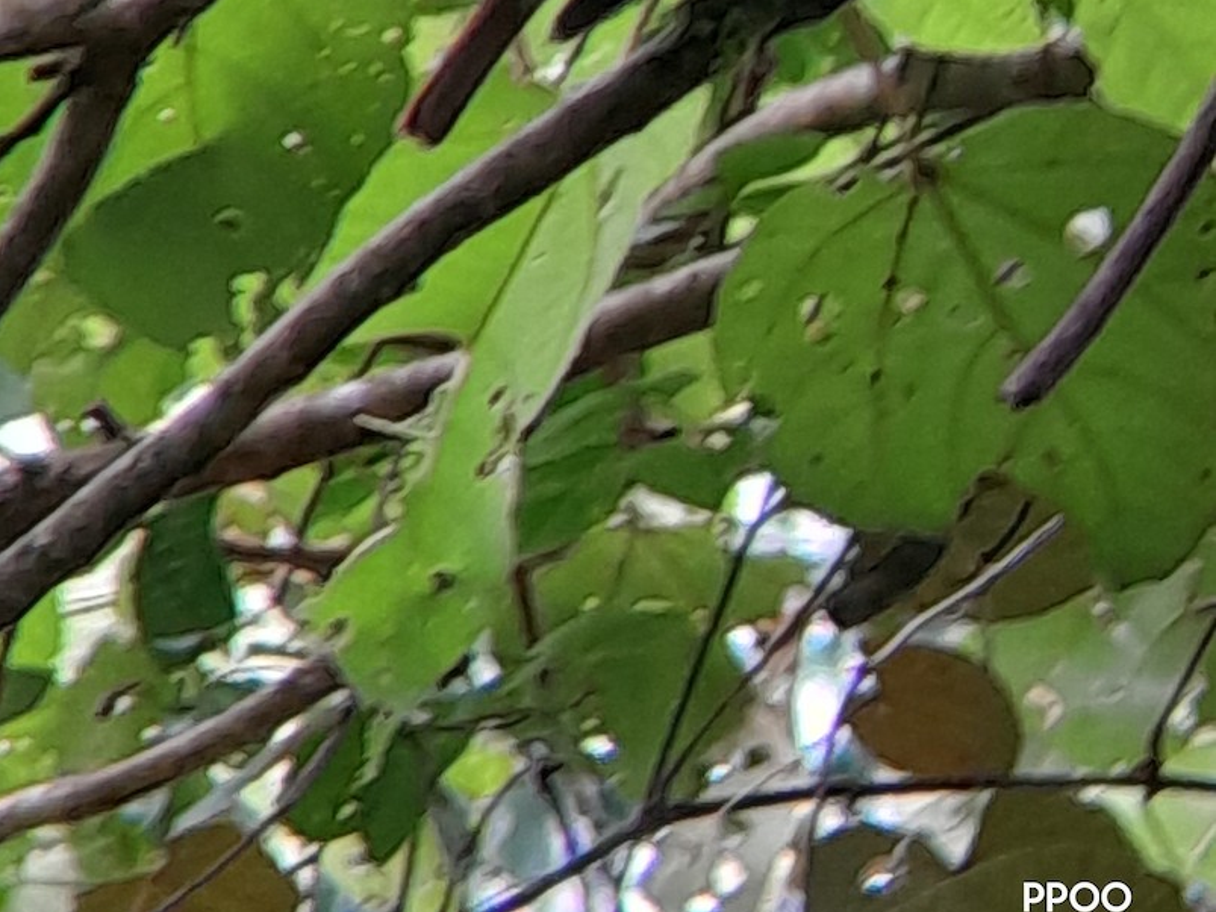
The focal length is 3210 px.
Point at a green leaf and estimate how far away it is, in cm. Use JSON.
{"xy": [488, 434], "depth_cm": 71.5}
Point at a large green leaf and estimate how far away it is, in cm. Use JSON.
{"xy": [246, 137], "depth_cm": 75.9}
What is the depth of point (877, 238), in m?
0.755
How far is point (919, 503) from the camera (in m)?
0.759
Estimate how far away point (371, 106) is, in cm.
75.8
